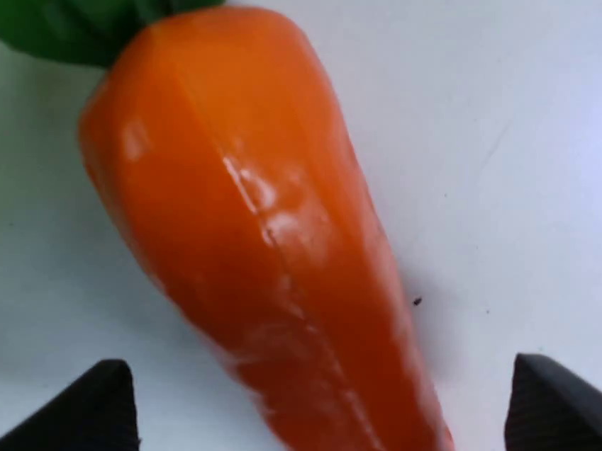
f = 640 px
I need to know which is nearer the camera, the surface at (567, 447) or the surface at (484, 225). the surface at (567, 447)
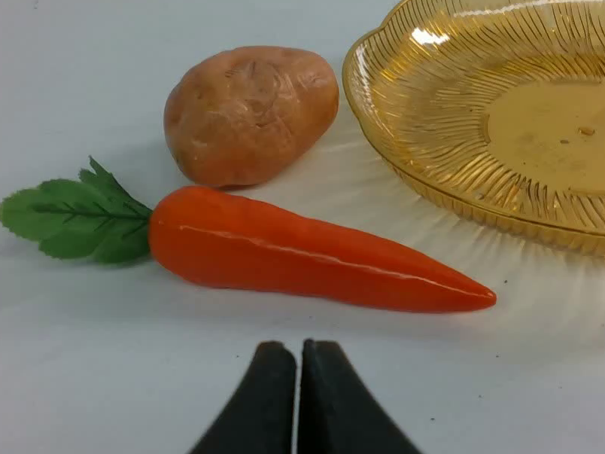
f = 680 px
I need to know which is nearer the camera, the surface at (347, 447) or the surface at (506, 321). the surface at (347, 447)
